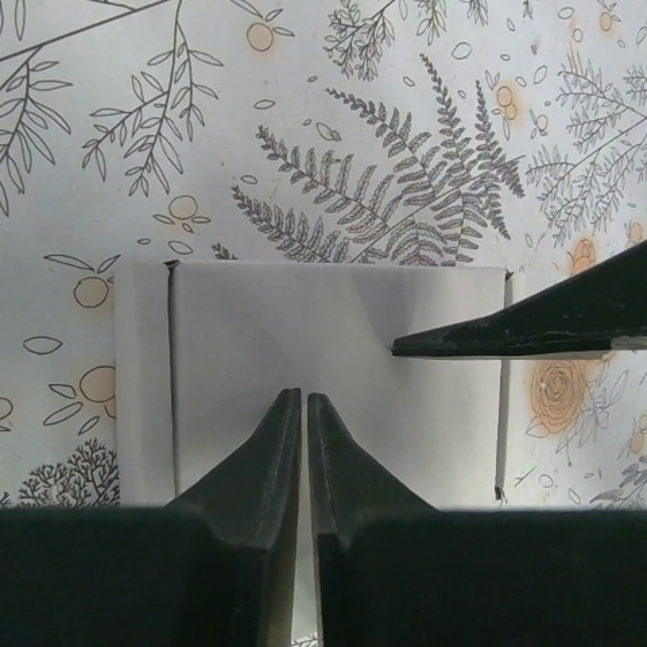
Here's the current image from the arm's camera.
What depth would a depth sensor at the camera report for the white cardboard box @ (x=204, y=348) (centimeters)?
14.8 cm

